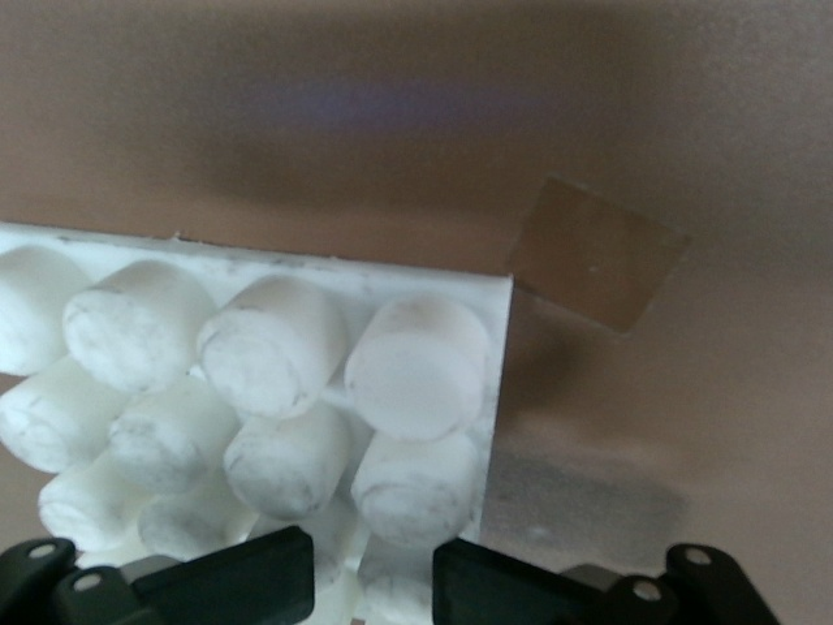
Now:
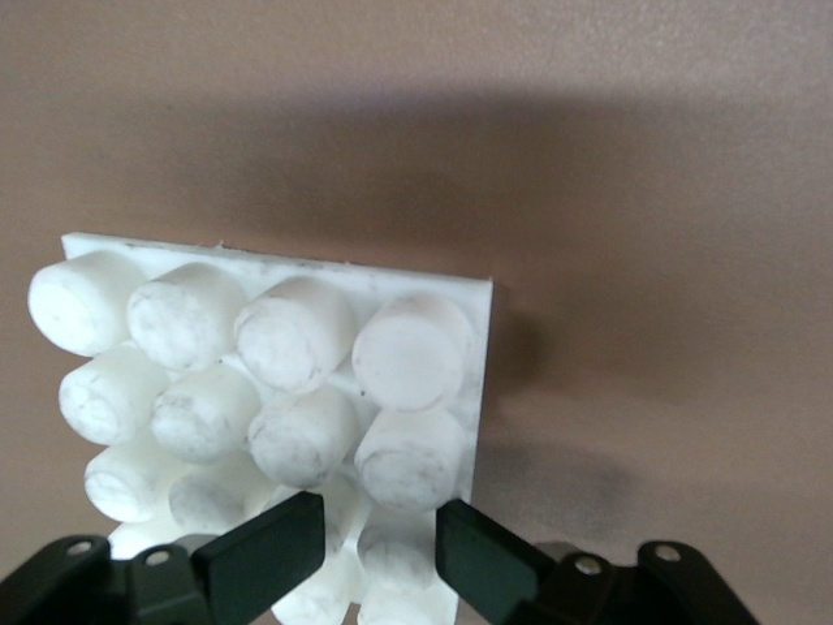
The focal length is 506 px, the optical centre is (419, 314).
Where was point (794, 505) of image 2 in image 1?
hidden
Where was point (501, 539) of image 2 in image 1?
on the gripper
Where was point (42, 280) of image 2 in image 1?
out of view
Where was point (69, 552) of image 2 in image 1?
on the gripper
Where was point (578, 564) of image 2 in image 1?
on the gripper
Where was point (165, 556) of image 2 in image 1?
on the gripper
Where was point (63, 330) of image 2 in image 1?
out of view
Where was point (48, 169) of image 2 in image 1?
out of view
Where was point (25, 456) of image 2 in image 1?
out of view
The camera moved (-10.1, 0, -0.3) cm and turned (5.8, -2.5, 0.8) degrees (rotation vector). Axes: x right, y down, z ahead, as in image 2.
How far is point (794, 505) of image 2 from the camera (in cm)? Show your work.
Same point in image 1: hidden, so can't triangulate
Depth by eye ≈ 14.2 cm
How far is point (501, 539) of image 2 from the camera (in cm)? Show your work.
Same point in image 1: it moves with the camera, so can't triangulate
Depth by eye ≈ 11.4 cm
